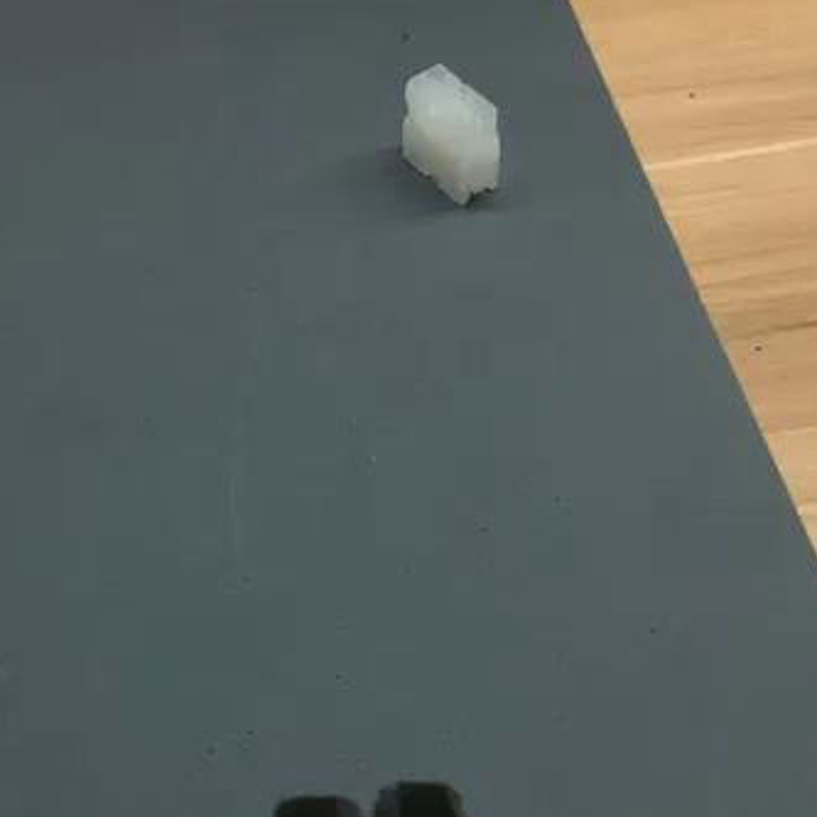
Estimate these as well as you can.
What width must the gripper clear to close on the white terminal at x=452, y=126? 0.031 m
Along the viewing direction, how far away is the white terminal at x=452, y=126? 0.364 m
